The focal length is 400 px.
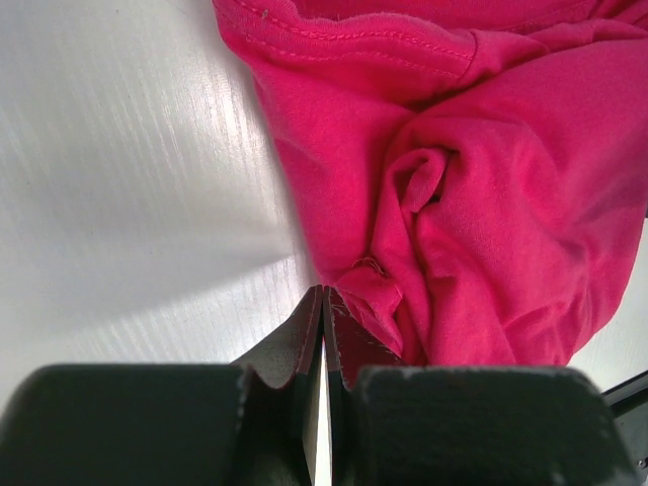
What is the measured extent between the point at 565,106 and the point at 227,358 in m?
0.170

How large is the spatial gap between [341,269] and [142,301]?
0.257 feet

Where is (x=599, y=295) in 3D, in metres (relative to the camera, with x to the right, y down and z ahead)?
(0.147, 0.021, 0.202)

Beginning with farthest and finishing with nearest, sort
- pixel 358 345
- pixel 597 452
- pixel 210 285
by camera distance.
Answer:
1. pixel 210 285
2. pixel 358 345
3. pixel 597 452

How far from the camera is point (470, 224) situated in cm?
13.7

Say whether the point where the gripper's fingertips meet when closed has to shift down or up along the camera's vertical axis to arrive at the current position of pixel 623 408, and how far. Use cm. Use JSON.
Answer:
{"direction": "down", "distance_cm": 11.8}

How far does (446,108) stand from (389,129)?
0.022m

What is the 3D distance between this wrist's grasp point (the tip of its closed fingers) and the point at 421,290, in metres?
0.042

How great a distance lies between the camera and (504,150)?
130mm

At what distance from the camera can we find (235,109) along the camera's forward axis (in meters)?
0.140

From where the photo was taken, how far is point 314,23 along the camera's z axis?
0.110 meters

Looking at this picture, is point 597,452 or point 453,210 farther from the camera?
point 453,210

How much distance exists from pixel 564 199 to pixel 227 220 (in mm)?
134

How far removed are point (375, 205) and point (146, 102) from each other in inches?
3.37

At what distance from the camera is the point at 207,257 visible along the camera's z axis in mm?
156

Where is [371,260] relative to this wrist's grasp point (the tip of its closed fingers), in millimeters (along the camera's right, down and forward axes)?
(22, -14, 4)

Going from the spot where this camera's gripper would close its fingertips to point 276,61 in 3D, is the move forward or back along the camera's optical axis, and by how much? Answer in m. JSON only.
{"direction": "back", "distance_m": 0.032}

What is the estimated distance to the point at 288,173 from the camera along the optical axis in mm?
146

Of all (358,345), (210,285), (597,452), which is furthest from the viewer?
(210,285)

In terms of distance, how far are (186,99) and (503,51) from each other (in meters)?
0.117

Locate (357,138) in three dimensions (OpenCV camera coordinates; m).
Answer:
(0.014, -0.040, 0.138)

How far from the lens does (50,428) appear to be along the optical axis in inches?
1.19

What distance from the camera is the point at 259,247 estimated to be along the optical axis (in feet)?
0.534

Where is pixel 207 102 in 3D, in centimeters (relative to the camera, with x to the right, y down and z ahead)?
(-3.8, -5.2, 13.6)

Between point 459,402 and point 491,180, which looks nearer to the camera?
point 459,402

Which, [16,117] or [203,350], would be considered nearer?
[16,117]

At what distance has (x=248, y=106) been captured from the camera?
0.464ft
